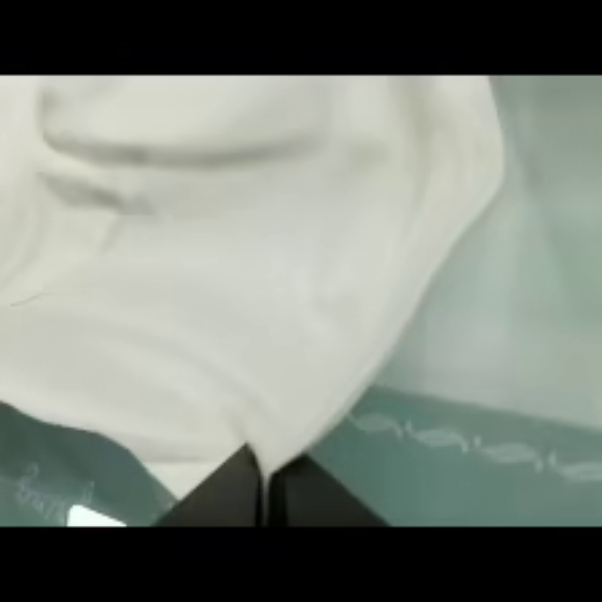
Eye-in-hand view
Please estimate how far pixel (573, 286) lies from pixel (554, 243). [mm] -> 20
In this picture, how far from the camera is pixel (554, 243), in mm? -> 261
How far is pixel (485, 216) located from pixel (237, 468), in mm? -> 176
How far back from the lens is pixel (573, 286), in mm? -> 261
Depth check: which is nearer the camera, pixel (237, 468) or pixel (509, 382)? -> pixel (237, 468)
